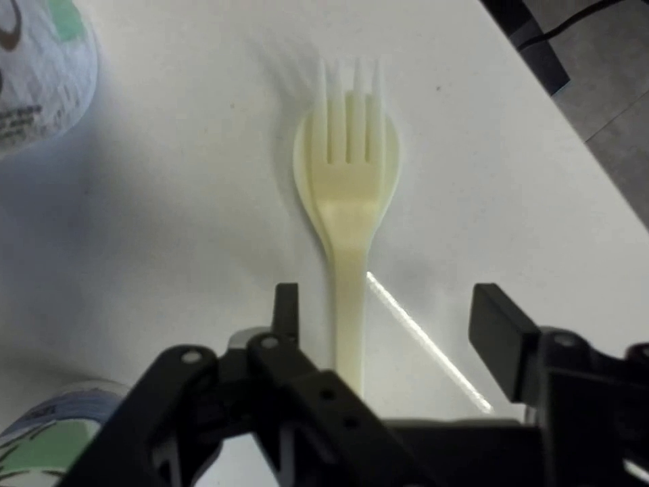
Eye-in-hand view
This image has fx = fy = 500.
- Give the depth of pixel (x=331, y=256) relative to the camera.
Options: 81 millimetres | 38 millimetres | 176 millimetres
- 176 millimetres
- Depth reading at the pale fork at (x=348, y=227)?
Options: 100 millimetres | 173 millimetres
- 173 millimetres
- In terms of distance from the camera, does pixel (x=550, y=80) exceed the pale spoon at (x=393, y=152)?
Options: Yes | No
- Yes
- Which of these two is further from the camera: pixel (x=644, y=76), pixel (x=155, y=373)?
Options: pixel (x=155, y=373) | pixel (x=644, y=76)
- pixel (x=644, y=76)
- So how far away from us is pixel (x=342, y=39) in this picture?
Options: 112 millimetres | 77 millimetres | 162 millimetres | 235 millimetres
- 162 millimetres
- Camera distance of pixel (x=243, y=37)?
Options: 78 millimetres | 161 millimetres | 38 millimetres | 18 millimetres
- 161 millimetres
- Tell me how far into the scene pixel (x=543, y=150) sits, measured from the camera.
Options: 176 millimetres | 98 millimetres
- 176 millimetres
